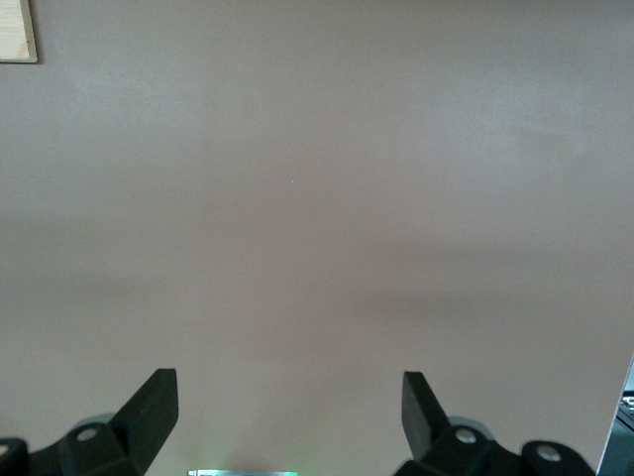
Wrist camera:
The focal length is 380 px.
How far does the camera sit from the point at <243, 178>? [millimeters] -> 560
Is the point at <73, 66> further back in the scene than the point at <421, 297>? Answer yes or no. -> no
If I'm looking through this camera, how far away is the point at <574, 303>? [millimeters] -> 644
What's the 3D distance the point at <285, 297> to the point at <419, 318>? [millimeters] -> 223
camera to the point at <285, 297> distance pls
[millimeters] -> 608
